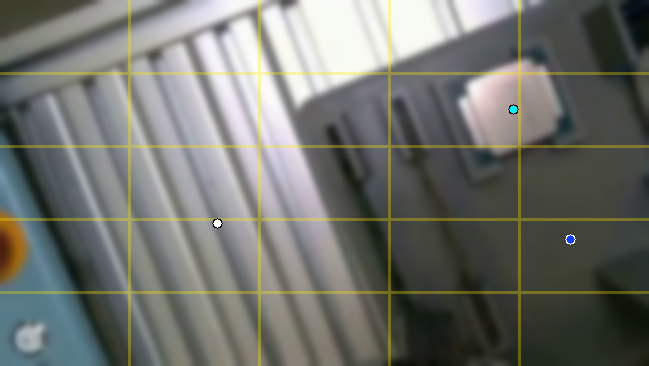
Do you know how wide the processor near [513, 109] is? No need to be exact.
4 centimetres
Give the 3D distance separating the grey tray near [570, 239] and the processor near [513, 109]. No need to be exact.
8 centimetres
